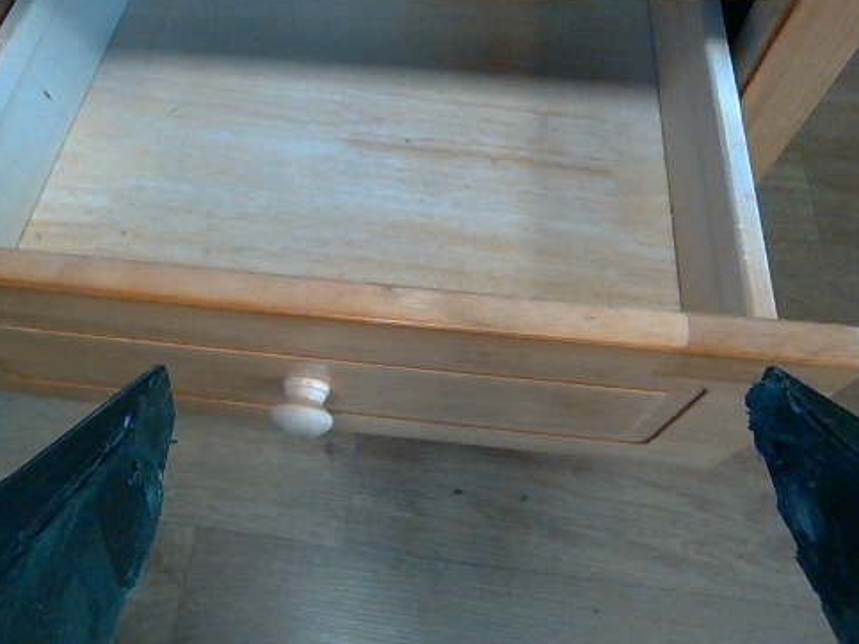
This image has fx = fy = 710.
**Question:** Which sits in front relative to the camera, the round knob at (305, 404) or the drawer at (358, 306)?
**Answer:** drawer

**Question:** Would the round knob at (305, 404) make it through a 30 mm-wide passage? True or false?
**Answer:** True

**Question:** How far off is the round knob at (305, 404) from the drawer at (358, 306) in mm? A rough figure will do. Number only.
**Answer:** 69

